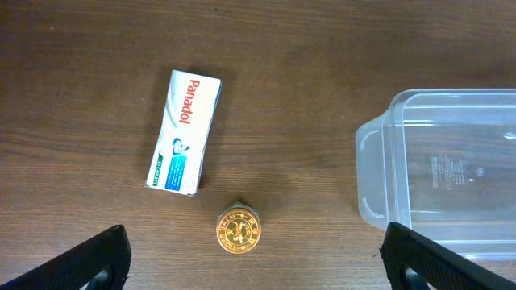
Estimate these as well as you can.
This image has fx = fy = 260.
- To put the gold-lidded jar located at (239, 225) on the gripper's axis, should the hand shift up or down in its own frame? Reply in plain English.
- In the gripper's frame, the vertical direction toward the gold-lidded jar located at (239, 225) is down.
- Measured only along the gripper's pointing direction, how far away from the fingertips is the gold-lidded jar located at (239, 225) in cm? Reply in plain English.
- Around 10.6 centimeters to go.
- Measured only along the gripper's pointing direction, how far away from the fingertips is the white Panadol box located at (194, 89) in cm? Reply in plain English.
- Around 19.4 centimeters to go.
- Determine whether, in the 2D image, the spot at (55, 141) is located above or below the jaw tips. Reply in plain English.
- The spot at (55, 141) appears above the jaw tips in the 2D image.
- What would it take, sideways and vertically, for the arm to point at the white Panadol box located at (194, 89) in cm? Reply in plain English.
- That's 6.5 centimeters to the left and 0.7 centimeters up.
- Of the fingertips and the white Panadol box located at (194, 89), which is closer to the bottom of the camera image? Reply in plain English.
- The fingertips are nearer the bottom of the camera image than the white Panadol box located at (194, 89).
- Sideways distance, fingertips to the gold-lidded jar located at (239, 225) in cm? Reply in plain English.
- About 1.7 centimeters to the left.
